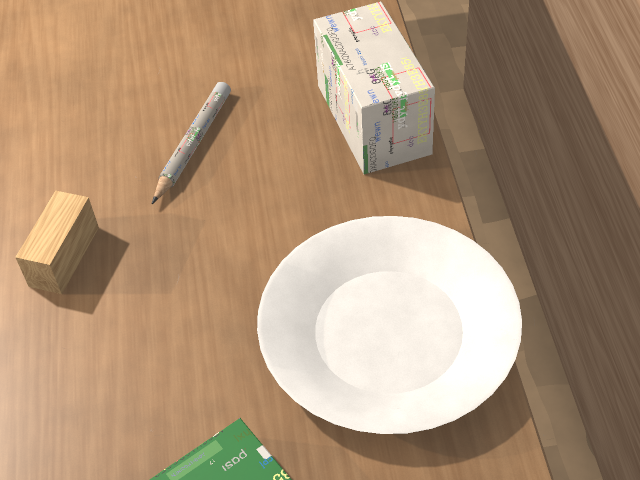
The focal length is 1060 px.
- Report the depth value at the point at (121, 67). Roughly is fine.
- 978 mm
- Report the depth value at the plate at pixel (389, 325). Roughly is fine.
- 777 mm
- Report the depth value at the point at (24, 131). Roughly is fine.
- 931 mm
